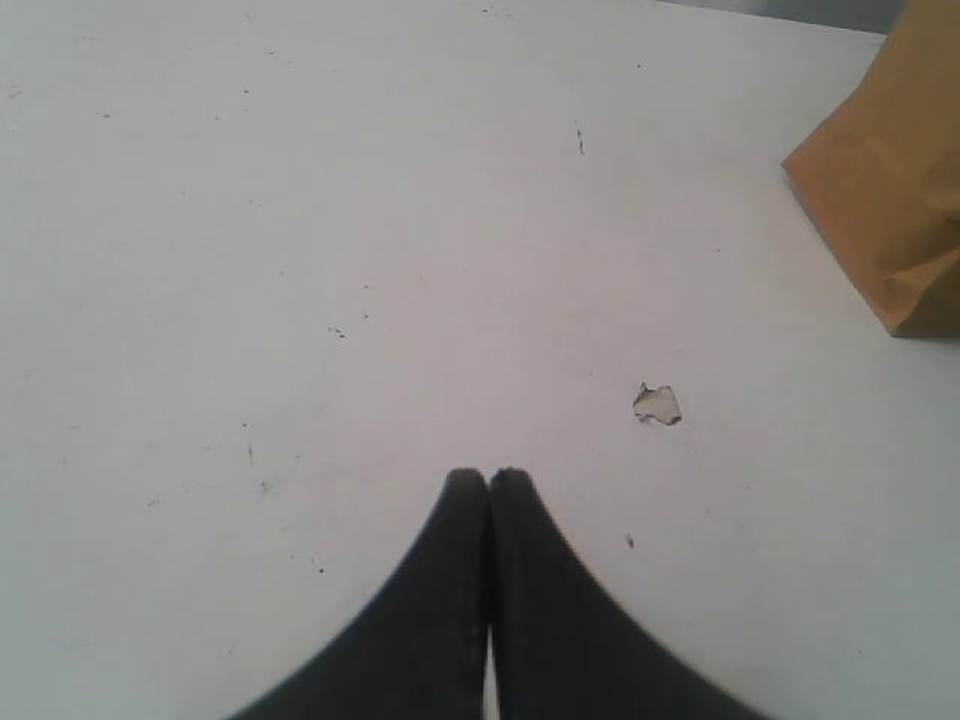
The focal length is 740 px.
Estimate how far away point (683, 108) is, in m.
0.52
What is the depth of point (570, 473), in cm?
28.3
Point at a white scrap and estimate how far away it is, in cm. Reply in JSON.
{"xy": [656, 404], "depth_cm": 31.5}
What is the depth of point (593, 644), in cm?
7.0
